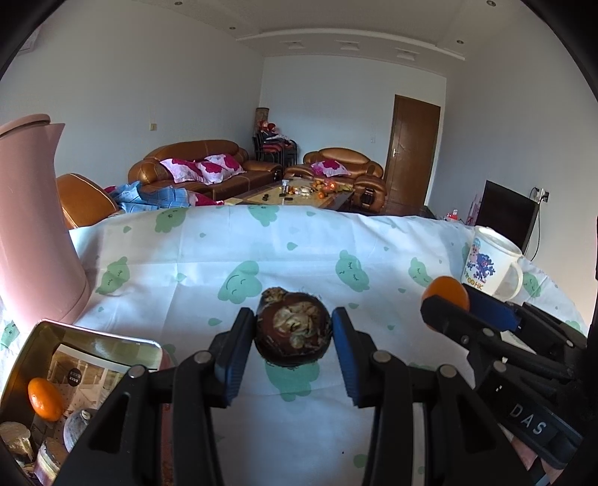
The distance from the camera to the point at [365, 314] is 0.24m.
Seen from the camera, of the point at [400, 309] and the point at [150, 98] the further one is the point at [150, 98].
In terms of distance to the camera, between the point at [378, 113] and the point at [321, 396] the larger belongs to the point at [378, 113].
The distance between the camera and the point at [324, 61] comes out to 3.11m.
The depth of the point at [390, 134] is 3.40m.
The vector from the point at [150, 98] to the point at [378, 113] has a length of 3.59m.
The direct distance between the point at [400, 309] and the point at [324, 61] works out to 4.71m.
